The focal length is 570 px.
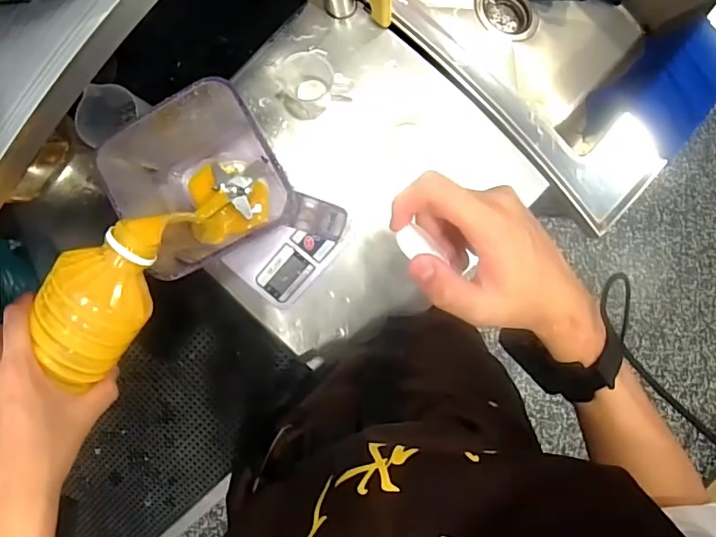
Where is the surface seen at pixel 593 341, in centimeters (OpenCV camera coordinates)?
(16.8, 4.3, 37.3)

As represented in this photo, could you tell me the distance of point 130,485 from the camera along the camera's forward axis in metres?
0.677

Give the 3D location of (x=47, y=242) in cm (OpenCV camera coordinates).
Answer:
(-41.8, -4.8, 69.3)

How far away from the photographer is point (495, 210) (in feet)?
1.109

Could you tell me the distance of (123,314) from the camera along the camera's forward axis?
0.376m

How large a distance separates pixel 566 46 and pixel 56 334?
882 mm

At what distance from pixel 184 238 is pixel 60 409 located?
237mm

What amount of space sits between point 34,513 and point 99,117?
1.449 feet

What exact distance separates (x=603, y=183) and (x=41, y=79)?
0.607m

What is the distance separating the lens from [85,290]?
36.1 centimetres

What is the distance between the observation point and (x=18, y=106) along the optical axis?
0.897 ft

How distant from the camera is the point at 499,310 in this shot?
35.7 centimetres

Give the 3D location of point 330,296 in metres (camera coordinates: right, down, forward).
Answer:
(-0.032, 0.032, 0.658)

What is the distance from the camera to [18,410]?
329 millimetres

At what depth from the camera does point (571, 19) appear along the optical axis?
853 millimetres

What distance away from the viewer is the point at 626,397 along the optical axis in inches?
14.36
